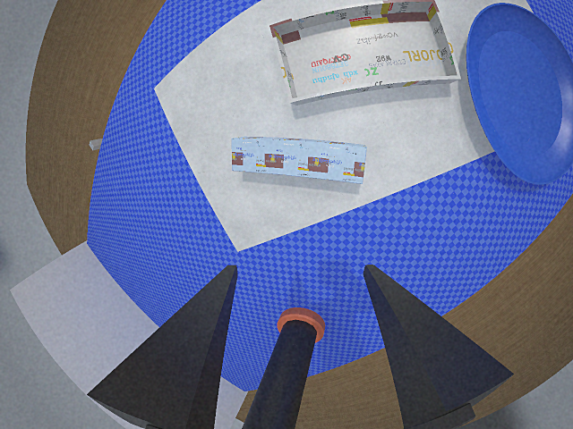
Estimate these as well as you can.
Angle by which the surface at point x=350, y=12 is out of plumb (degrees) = 1
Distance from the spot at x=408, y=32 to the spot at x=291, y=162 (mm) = 228
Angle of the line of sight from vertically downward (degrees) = 27
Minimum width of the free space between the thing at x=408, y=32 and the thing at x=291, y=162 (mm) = 43
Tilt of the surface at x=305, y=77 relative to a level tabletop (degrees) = 0
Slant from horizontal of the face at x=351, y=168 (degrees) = 0
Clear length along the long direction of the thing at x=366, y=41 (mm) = 196
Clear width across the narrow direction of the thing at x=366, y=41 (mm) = 98
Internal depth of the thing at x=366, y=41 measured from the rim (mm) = 30
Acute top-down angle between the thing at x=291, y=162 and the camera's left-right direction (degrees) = 2
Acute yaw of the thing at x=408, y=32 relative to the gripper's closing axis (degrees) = 15
